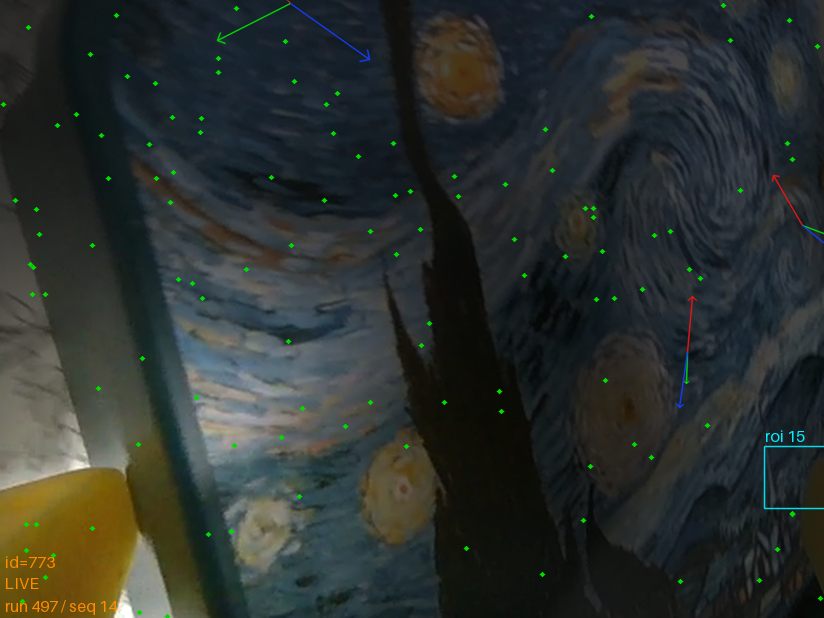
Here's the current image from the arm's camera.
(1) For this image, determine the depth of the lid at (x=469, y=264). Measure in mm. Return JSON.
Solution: {"value_mm": 84}
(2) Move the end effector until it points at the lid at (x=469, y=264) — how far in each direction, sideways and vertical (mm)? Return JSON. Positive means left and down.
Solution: {"left_mm": 0, "down_mm": -33}
